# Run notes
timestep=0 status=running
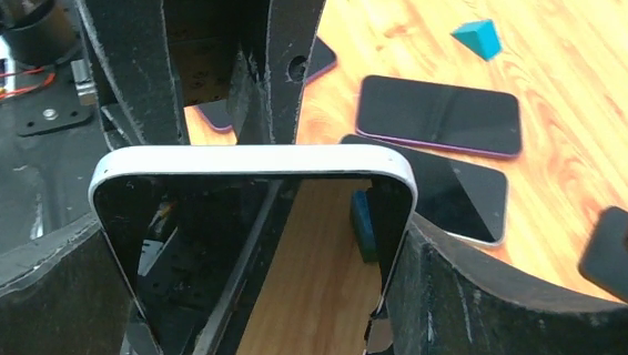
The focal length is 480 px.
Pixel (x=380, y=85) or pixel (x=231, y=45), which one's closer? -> Pixel (x=231, y=45)
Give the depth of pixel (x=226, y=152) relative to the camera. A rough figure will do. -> 0.10 metres
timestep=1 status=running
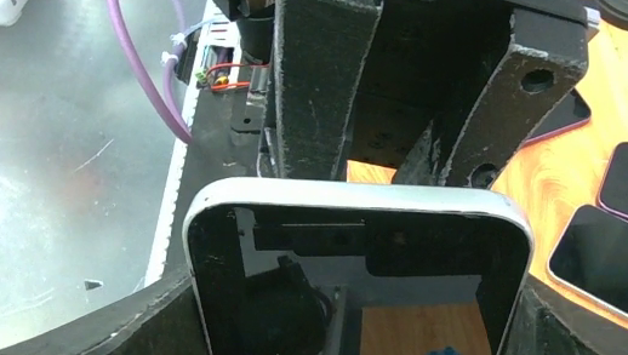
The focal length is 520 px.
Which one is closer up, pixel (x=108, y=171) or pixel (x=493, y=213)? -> Pixel (x=493, y=213)
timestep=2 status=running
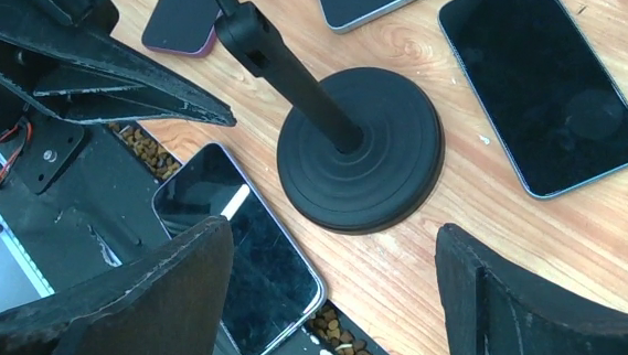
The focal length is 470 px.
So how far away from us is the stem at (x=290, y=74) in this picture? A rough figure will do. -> 0.22 metres
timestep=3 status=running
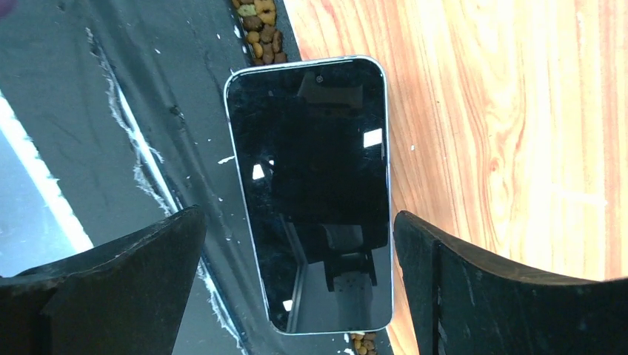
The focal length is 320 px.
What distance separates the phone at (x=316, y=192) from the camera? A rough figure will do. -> 0.15 metres
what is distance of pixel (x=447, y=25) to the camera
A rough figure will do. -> 0.14 metres
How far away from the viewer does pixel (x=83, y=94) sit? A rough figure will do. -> 0.15 metres
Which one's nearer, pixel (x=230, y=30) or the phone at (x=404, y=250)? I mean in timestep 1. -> The phone at (x=404, y=250)
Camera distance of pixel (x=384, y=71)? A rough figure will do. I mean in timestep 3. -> 0.13 metres
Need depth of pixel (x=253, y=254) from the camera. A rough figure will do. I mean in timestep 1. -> 0.10 metres
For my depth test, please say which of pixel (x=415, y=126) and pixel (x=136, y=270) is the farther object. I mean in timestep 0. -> Pixel (x=415, y=126)
